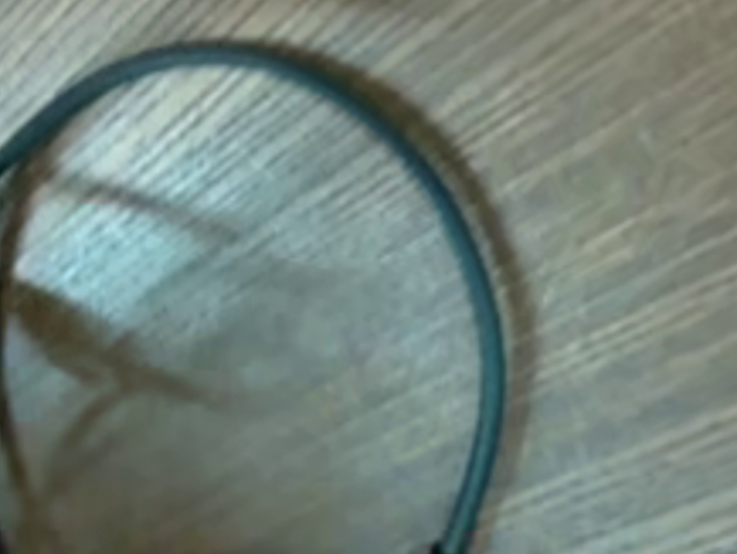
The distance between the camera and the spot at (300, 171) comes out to 20 cm.
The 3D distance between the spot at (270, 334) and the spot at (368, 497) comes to 4 cm.
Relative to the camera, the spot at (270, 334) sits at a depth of 21 cm.
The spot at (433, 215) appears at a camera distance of 18 cm.
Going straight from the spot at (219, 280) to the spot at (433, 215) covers 5 cm.
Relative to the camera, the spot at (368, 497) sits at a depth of 21 cm.
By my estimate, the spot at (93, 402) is 23 cm from the camera.
